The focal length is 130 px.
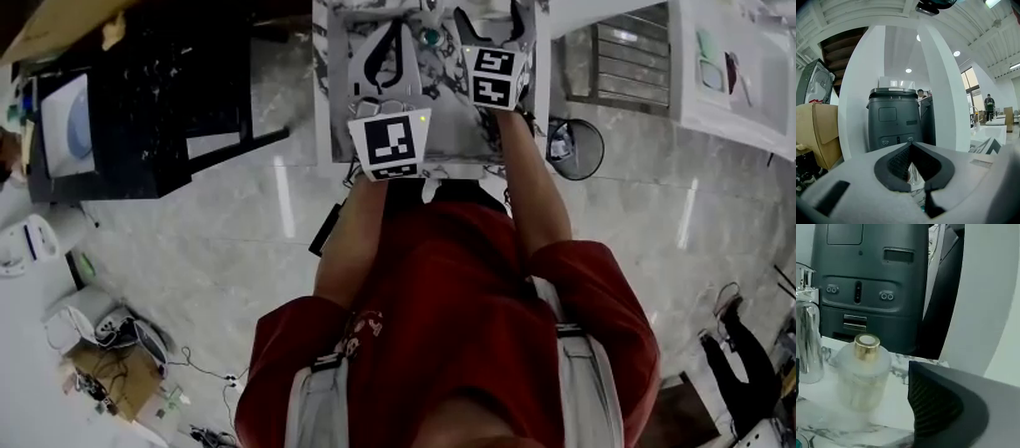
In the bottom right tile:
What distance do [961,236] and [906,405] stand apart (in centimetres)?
75.5

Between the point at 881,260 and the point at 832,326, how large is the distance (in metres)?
0.355

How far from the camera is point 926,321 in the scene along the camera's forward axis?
933 mm

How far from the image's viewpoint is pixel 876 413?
0.177m

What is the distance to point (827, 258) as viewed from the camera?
15.69 inches

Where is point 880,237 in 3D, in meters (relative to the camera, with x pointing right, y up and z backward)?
(-0.076, 0.357, -0.397)

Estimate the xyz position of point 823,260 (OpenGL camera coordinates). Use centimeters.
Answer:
(-32.9, 30.3, -40.0)

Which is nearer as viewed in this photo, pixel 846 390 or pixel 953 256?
pixel 846 390

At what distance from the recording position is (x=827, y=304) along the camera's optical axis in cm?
47.7

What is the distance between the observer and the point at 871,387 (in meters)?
0.153

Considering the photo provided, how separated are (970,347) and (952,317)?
0.148 meters

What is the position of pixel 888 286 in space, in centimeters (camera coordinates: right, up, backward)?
(-6.8, 18.6, -48.5)

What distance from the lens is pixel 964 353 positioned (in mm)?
384

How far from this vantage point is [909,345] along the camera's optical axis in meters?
0.622

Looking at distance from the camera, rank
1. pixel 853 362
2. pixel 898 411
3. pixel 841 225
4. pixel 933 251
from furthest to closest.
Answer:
pixel 933 251, pixel 841 225, pixel 898 411, pixel 853 362

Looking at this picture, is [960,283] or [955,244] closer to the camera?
[960,283]

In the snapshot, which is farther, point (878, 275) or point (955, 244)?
point (955, 244)

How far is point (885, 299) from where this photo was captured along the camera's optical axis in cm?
50.4

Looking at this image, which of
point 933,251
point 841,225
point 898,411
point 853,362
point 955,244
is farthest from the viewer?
point 933,251

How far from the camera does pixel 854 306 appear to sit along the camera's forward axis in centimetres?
49.4

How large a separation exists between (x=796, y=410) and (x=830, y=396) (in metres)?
0.051

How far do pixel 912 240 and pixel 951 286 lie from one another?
0.357m

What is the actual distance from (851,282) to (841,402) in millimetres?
433
